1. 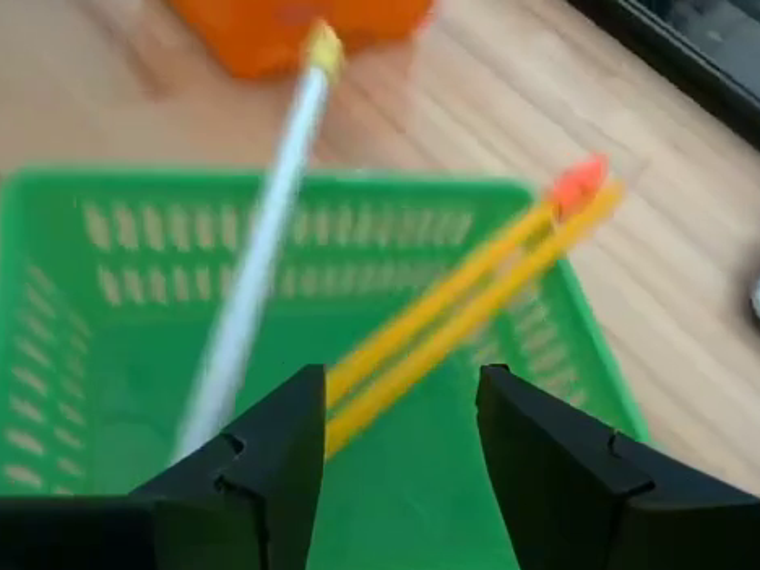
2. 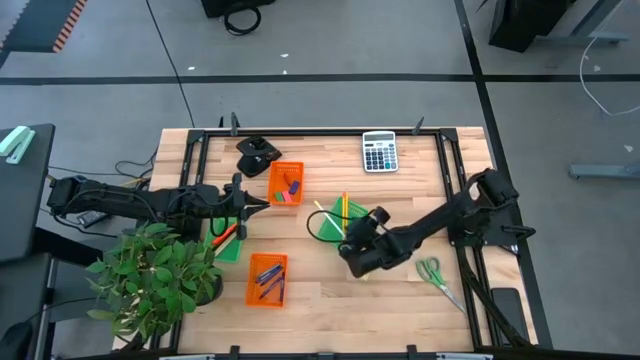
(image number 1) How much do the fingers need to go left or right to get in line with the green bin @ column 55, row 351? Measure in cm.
9.4 to the left
